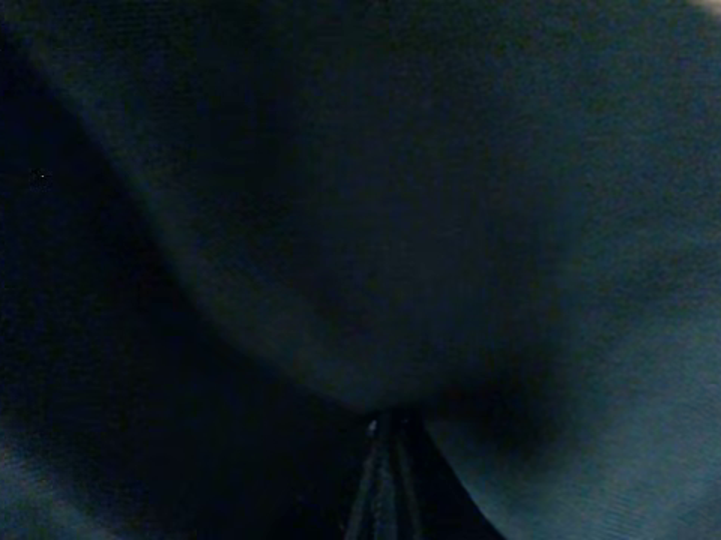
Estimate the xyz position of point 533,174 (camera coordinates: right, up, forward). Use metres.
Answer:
(0.030, 0.016, 0.082)

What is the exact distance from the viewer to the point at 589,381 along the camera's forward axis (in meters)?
0.09

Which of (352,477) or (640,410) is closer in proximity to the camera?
(352,477)

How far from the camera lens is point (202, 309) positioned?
94mm

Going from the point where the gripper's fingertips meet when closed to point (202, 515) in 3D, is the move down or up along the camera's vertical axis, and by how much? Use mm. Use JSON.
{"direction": "down", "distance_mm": 18}

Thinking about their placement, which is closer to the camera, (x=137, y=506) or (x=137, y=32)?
(x=137, y=32)

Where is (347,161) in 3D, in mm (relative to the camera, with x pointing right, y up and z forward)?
(-2, 19, 83)

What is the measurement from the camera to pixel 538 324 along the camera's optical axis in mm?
90

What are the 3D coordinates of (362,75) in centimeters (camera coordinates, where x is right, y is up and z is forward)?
(0.0, 3.2, 7.9)

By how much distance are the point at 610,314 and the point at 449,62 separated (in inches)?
2.15

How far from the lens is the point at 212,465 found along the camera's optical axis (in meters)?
0.10

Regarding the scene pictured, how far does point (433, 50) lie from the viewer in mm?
78

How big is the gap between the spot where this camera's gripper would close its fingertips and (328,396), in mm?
15

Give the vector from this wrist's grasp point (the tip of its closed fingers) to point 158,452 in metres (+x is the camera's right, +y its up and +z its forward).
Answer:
(-0.046, -0.003, 0.008)

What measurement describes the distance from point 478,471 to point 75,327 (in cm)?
8.5

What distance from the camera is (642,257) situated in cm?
8.6

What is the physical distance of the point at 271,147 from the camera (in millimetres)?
84

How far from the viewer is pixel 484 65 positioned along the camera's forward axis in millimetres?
78

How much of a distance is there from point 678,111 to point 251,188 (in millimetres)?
74

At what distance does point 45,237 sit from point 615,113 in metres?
0.10

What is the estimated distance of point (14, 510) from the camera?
0.11m

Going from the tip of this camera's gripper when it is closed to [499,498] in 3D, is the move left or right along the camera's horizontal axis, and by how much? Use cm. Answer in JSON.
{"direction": "right", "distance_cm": 2.5}

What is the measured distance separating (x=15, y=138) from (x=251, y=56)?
0.04 metres

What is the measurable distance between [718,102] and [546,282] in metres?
0.04
